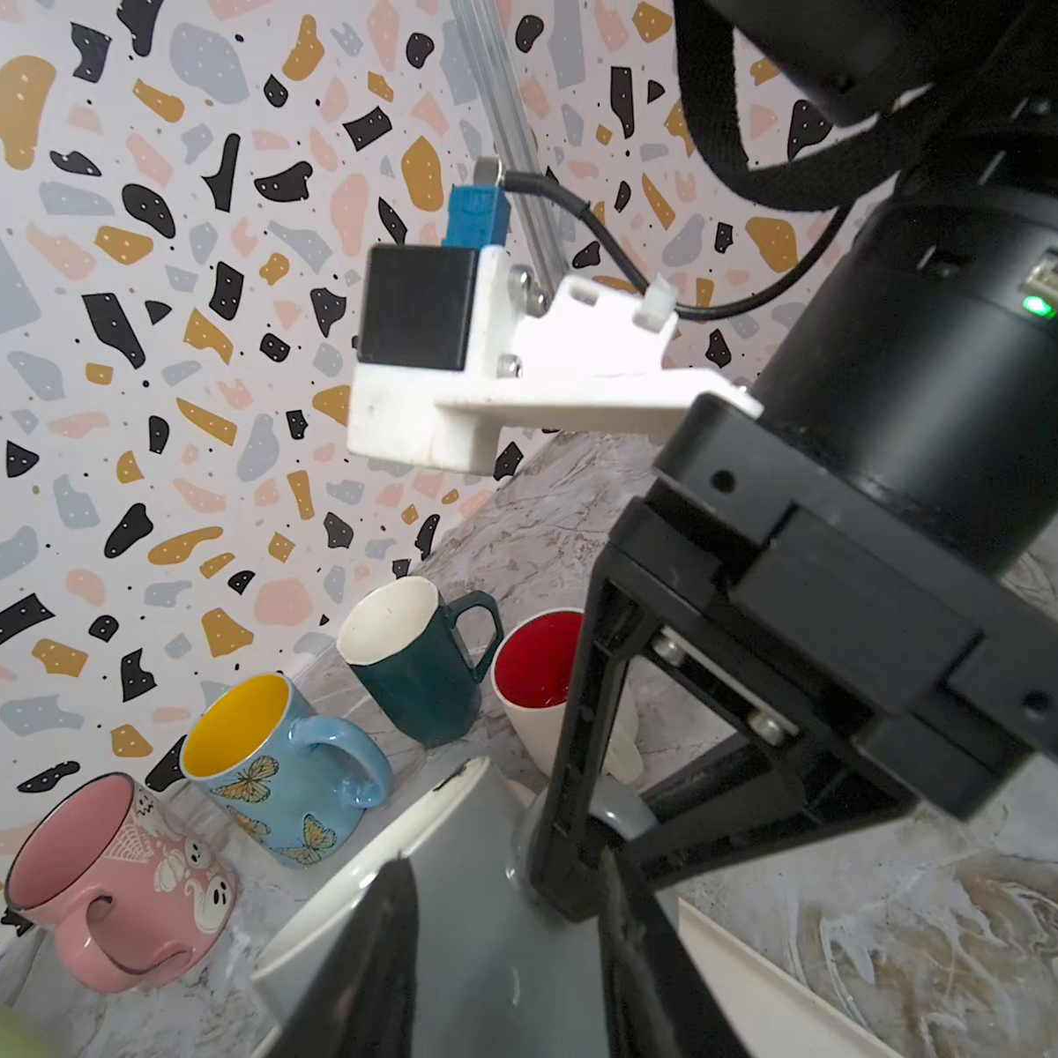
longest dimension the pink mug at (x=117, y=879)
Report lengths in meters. 0.139
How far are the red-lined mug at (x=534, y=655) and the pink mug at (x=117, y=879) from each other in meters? 0.292
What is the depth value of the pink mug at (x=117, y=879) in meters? 0.366
